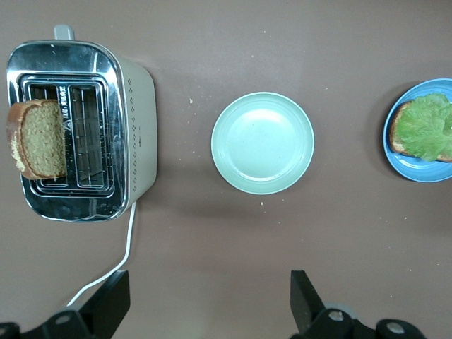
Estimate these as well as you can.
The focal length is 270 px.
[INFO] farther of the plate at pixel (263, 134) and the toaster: The plate
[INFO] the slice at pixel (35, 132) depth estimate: 14 inches
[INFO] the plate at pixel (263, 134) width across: 8 inches
